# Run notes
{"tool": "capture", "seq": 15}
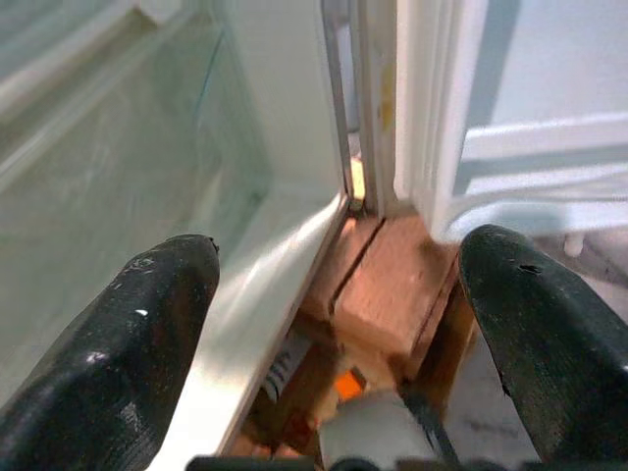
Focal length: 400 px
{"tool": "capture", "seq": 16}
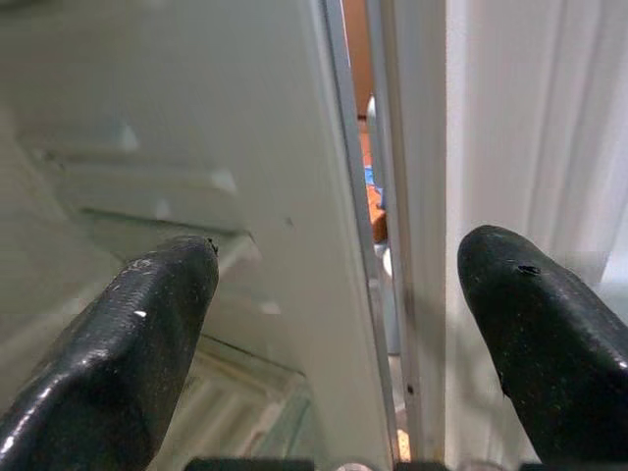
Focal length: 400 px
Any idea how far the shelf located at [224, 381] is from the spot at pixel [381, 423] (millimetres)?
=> Roughly 158 mm
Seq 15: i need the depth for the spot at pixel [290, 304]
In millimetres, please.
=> Roughly 366 mm
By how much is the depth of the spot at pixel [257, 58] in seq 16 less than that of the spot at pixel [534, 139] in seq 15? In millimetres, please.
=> 67 mm
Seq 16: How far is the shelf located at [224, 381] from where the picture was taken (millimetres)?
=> Roughly 393 mm
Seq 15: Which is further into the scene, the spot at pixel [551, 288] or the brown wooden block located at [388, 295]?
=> The brown wooden block located at [388, 295]
